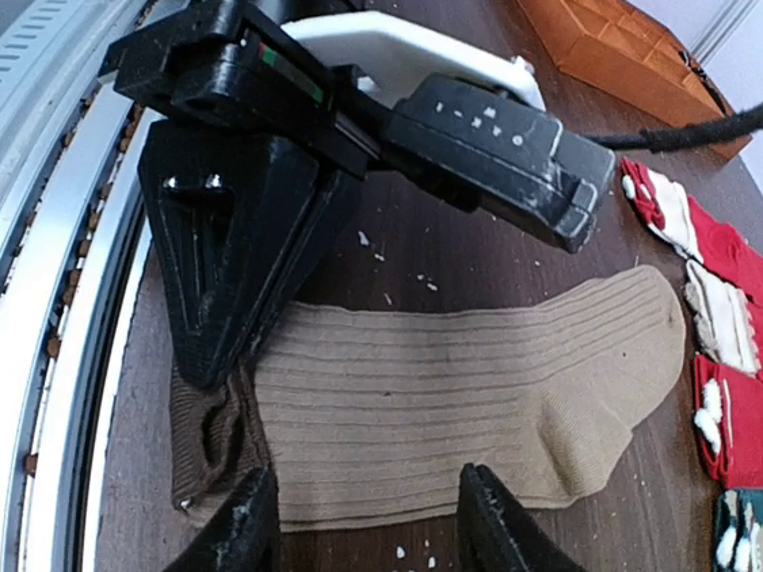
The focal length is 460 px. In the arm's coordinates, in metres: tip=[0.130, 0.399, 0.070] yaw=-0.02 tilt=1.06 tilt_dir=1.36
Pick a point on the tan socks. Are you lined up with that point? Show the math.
Tan socks: pixel (465, 389)
Going straight down, the gripper lands at: (313, 504)
Offset right in the image ≈ 0.060 m
Offset up in the image ≈ 0.045 m
Image right, in the arm's axes = (cos(yaw), sin(yaw)) = (cos(-0.02), sin(-0.02)) = (1.000, -0.020)
Image up, in the arm's axes = (-sin(yaw), cos(yaw)) = (0.020, 1.000)
Move = offset right * image right + offset up * image up = 0.060 * (1.000, -0.020) + 0.045 * (0.020, 1.000) = (0.061, 0.044) m
Goal = tip + move = (0.130, 0.399) + (0.061, 0.044) = (0.191, 0.443) m
Distance to move = sqrt(0.061^2 + 0.044^2) = 0.075 m
Lined up (within 0.02 m)? 0.075 >= 0.02, so no
